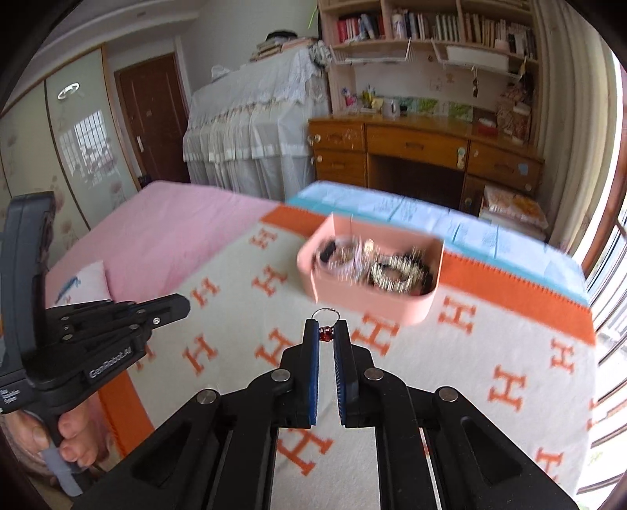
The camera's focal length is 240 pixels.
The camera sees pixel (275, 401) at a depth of 2.6 inches.
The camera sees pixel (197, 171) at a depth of 77.1 inches.
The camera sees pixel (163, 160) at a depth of 97.1 inches.
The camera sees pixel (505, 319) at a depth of 9.4 inches.
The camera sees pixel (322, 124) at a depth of 44.0 inches.
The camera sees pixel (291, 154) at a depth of 51.4 inches.
